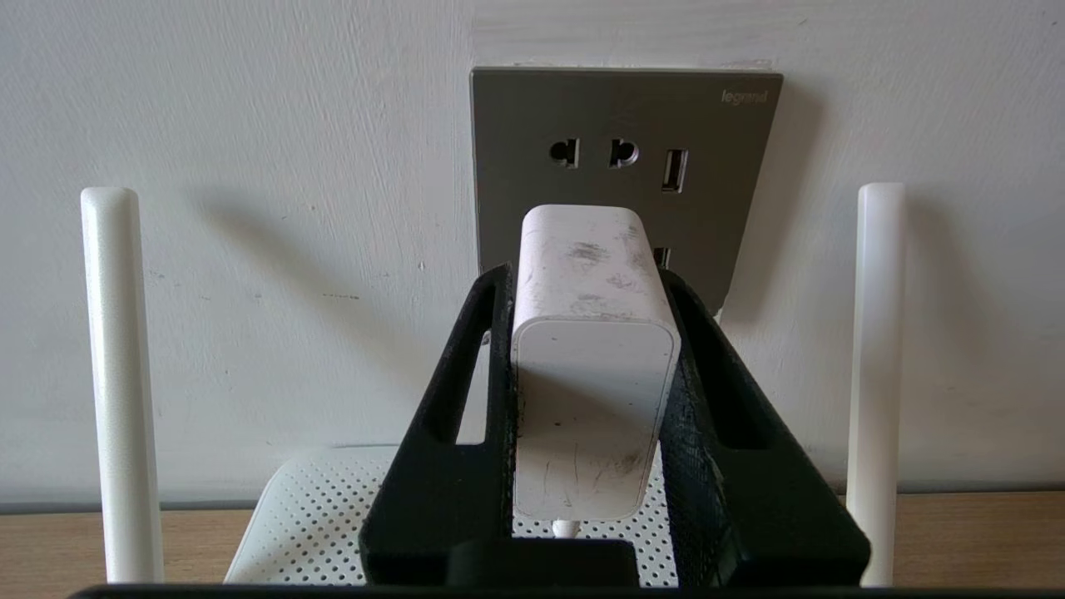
What's the real length of the adapter at (x=593, y=365), longest dimension? 70 millimeters
What is the true 3D distance from the adapter at (x=593, y=365) to the wall socket at (x=707, y=125)? 98 millimeters
Set the gripper width for the adapter at (x=593, y=365): how wide is it? 29 millimeters
For the router at (x=316, y=508) and the wall socket at (x=707, y=125), which is farther from the camera? the router
